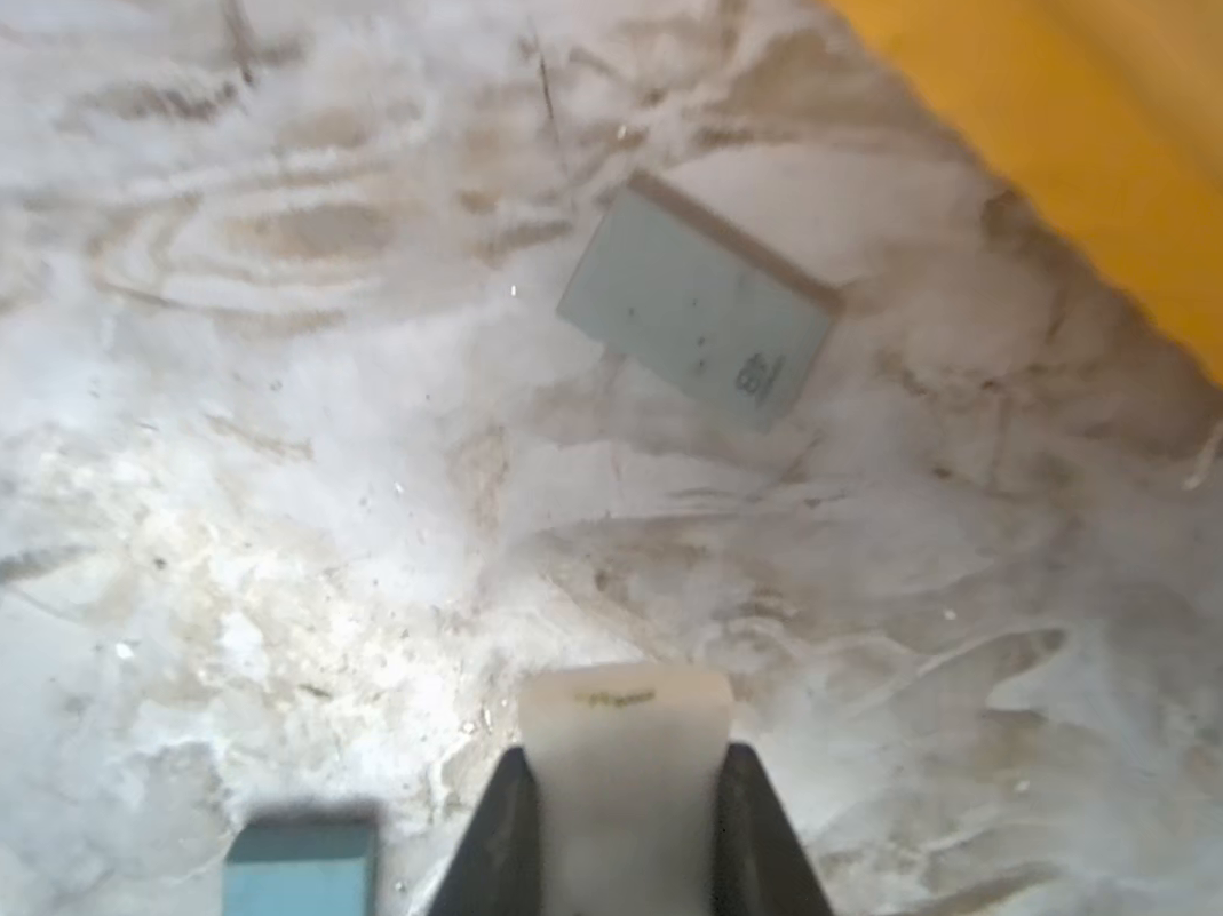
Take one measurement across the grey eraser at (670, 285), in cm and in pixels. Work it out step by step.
Real span: about 4.4 cm
Edges: (591, 239), (809, 367)
Apparent span = sqrt((809 - 591)^2 + (367 - 239)^2) = 253 px
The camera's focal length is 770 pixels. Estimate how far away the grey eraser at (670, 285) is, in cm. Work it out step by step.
Distance = focal length * real span / apparent span = 770 * 4.4 / 253 = 13.4 cm
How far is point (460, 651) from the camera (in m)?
0.146
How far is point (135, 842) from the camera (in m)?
0.142
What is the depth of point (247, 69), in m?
0.133
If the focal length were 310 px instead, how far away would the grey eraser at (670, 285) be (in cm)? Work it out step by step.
Distance = focal length * real span / apparent span = 310 * 4.4 / 253 = 5.4 cm
